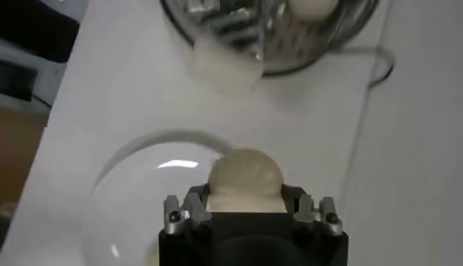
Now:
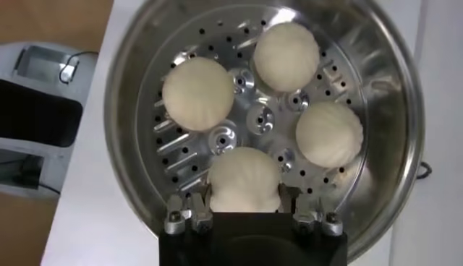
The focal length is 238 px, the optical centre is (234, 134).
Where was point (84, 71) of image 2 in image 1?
out of view
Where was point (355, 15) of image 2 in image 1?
out of view
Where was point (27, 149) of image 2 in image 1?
[20, 60]
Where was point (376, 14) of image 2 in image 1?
out of view
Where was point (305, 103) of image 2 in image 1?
out of view
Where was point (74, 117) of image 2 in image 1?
[71, 34]
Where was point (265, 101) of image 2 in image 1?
out of view
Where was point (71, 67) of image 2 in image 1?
out of view
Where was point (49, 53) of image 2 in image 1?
out of view
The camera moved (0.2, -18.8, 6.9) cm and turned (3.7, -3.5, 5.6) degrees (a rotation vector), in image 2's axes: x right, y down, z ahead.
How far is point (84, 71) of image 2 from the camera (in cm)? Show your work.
In image 1: out of view, so can't triangulate
Depth ≈ 89.6 cm
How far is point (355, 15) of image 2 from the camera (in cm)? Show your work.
In image 1: out of view, so can't triangulate
Depth ≈ 24.5 cm
